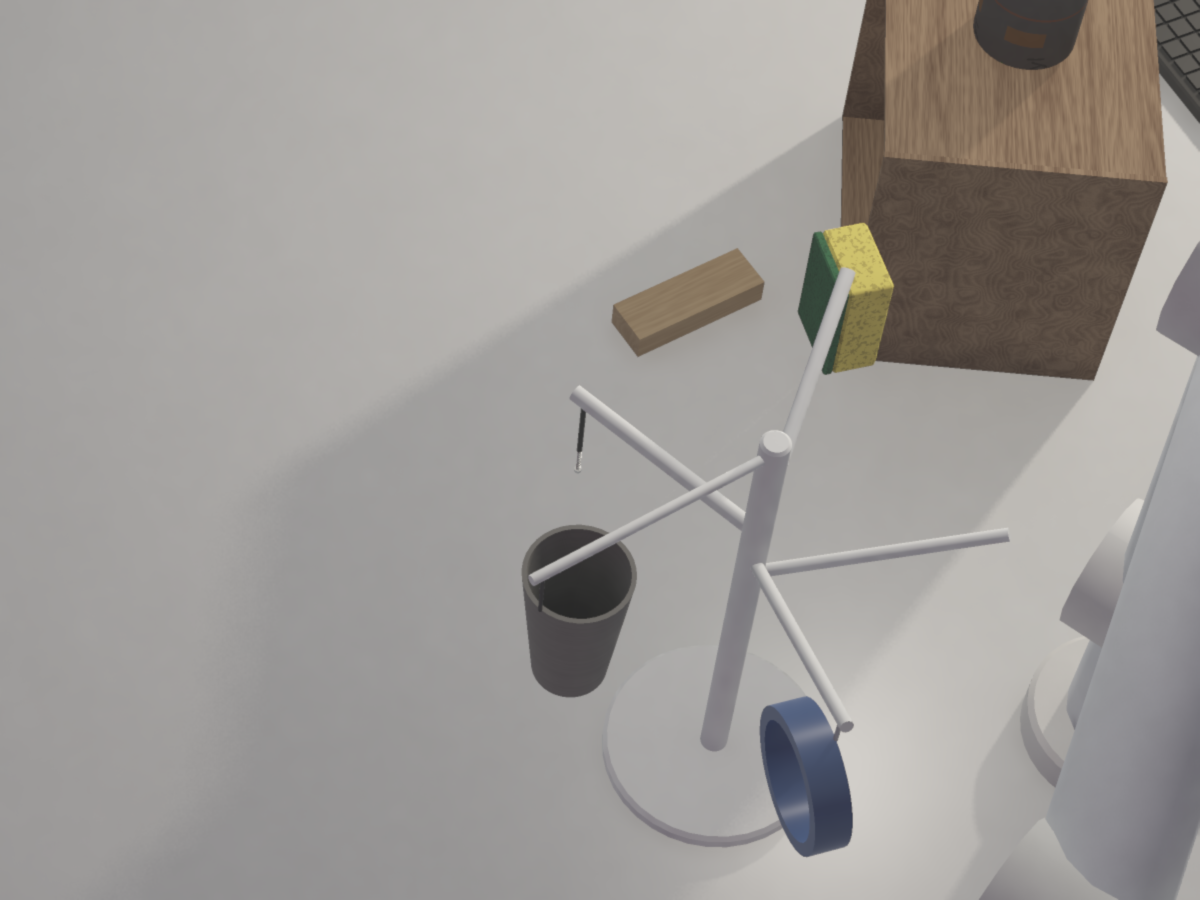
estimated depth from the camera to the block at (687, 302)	2.08 m
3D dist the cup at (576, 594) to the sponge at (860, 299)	0.27 m
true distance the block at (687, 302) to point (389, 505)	0.29 m
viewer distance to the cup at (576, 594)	1.62 m
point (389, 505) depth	1.98 m
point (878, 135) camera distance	2.21 m
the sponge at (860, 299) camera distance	1.69 m
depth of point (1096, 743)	1.36 m
